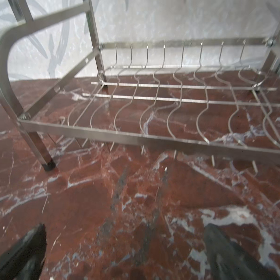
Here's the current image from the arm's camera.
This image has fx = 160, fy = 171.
Query: Is the target, the rack near (143, 140), left or right of where the fingers are?
Result: Right.
Query: The rack near (143, 140) — how far ahead of the fingertips along the approach axis?
Result: About 56 millimeters.
Query: What is the up/down distance the TCP must travel in the tool frame to align with the rack near (143, 140)?
Result: Up by 29 millimeters.
